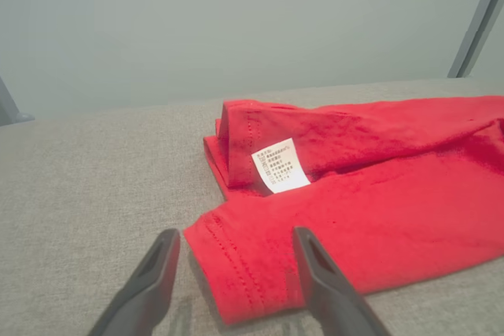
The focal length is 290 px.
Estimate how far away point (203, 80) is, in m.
0.583
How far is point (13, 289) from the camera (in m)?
0.144
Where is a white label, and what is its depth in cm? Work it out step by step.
Location: (276, 159)
Edge pixels: (261, 176), (299, 161)
Size in pixels = √((299 - 261)² + (176 - 161)²) = 41 px
Physical size ≈ 2.4 cm
Depth = focal length × physical size / size in pixels = 290 × 2.4 / 41 = 17.0 cm
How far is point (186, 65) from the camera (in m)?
0.558
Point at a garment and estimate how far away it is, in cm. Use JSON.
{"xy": [428, 198], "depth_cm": 15.7}
